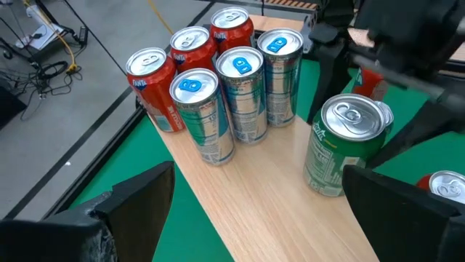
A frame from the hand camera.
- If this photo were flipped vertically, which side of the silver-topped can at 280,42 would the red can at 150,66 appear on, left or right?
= left
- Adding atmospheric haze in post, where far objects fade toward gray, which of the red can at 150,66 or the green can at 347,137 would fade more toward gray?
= the red can
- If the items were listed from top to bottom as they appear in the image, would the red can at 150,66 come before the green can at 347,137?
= yes
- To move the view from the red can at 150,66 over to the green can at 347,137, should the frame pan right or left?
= right
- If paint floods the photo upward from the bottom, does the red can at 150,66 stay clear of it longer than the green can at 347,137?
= yes
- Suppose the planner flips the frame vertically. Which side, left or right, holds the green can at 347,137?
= right
